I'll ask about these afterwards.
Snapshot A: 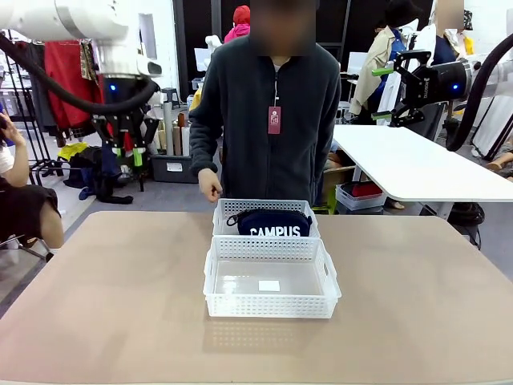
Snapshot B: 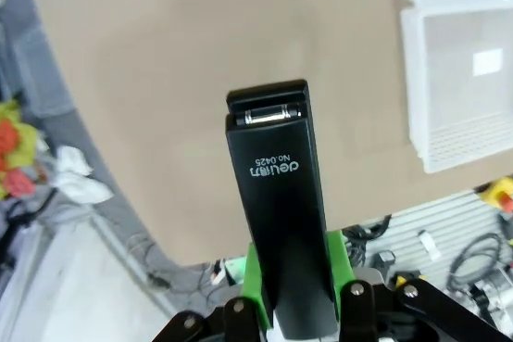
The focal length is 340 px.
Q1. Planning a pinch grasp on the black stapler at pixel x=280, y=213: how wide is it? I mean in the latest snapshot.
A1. 1.0in

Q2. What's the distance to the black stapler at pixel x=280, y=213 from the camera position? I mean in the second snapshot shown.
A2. 4.5in

